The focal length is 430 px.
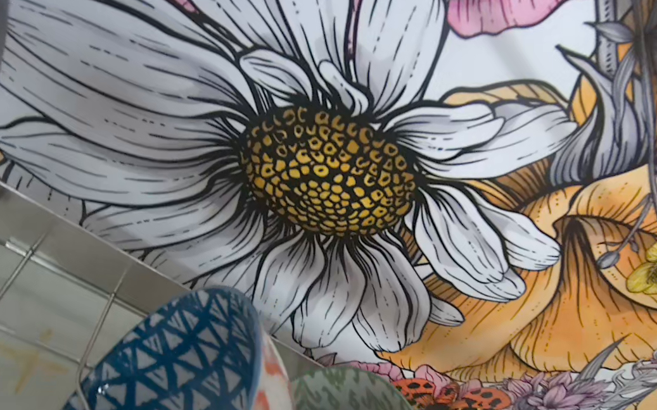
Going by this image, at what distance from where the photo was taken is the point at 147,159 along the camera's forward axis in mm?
255

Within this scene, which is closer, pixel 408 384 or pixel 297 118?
pixel 297 118

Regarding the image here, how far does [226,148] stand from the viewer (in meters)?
0.249

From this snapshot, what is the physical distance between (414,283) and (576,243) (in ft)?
0.368

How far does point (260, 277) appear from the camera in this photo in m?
0.304

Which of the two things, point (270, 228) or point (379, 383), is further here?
point (270, 228)

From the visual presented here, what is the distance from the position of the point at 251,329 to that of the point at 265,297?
0.186 meters

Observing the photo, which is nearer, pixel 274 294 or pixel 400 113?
pixel 400 113

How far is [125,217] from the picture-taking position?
0.277m

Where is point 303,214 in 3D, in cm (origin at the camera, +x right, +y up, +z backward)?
(-1.5, -0.8, -27.4)

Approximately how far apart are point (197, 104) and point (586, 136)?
0.212 metres

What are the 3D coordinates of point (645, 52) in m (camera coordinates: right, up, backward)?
(0.157, 0.068, -0.219)

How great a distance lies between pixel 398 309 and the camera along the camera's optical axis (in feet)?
1.057

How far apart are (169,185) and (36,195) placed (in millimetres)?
81

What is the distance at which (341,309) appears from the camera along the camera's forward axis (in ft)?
1.059

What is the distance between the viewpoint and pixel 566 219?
0.894 ft

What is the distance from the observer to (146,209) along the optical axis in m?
0.274

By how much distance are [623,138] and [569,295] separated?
0.121 metres

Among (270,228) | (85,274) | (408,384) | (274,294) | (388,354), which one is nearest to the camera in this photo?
(85,274)

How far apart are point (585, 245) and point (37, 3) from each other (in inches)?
12.98

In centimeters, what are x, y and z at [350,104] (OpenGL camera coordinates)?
(1.2, 4.6, -23.5)

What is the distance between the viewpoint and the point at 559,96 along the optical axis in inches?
9.09

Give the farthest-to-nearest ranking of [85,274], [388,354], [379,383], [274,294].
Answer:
[388,354]
[274,294]
[85,274]
[379,383]
